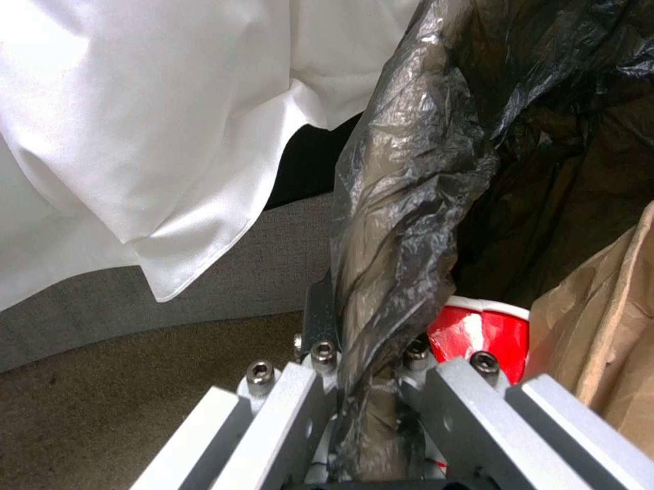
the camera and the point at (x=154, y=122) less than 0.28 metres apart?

yes

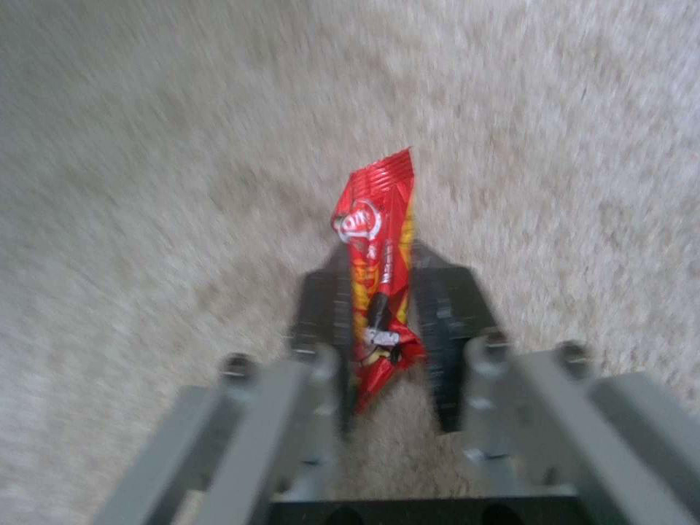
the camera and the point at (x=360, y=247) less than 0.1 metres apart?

no

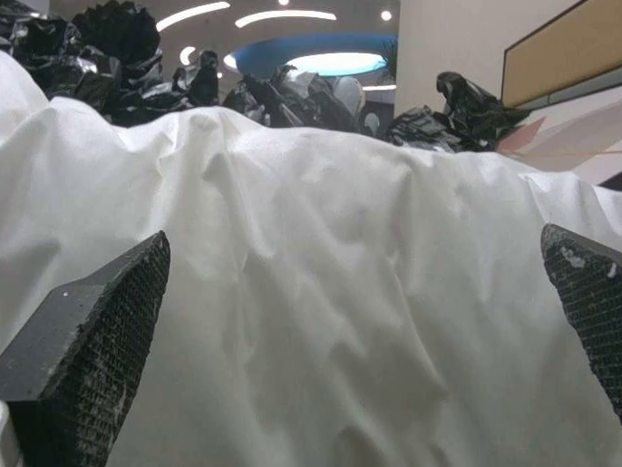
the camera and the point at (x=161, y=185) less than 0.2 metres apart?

no

